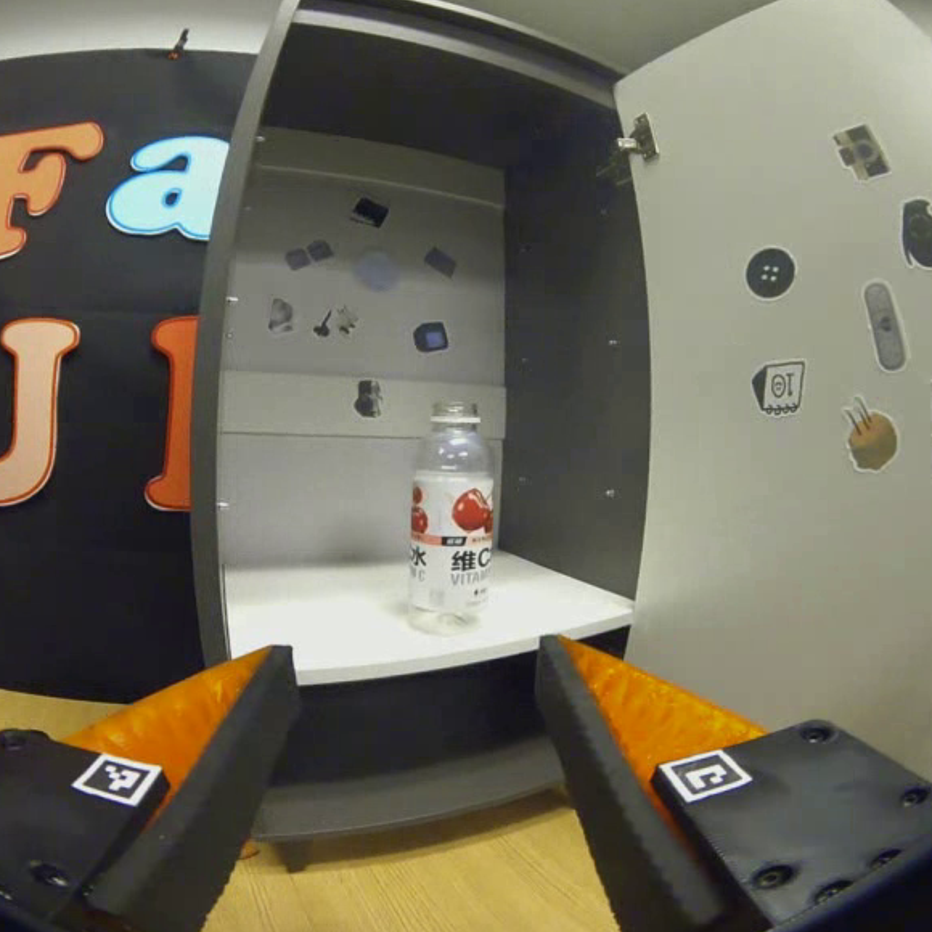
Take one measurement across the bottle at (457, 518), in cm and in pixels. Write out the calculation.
True size ~ 6.4 cm
Edges: (412, 518), (494, 518)
Apparent size = 494 - 412 = 82 px
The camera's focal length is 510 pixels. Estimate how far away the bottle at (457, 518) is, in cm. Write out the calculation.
Distance from the camera = focal length * true size / apparent size = 510 * 6.4 / 82 = 39.8 cm
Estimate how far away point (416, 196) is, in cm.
66.3
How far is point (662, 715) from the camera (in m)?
0.090
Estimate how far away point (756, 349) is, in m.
0.309
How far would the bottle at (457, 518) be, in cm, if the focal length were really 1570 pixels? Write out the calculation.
Distance from the camera = focal length * true size / apparent size = 1570 * 6.4 / 82 = 122.5 cm
